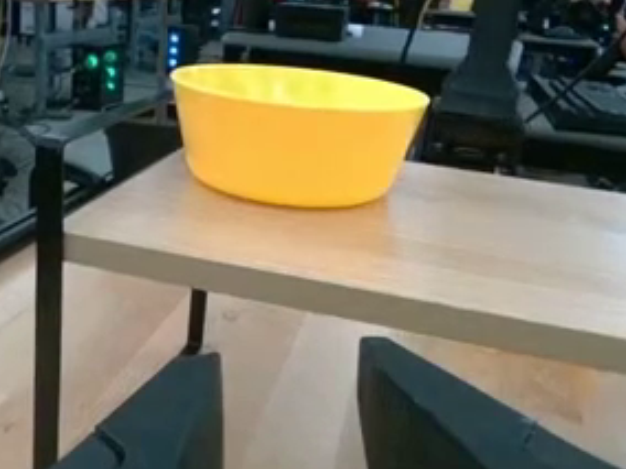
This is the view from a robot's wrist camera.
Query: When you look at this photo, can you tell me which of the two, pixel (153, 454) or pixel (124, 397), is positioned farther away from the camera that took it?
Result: Pixel (124, 397)
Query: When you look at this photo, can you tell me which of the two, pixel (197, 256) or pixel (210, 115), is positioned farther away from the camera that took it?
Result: Pixel (210, 115)
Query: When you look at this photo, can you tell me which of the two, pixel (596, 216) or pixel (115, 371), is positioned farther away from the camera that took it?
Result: Pixel (115, 371)
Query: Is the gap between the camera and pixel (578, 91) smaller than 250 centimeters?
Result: Yes
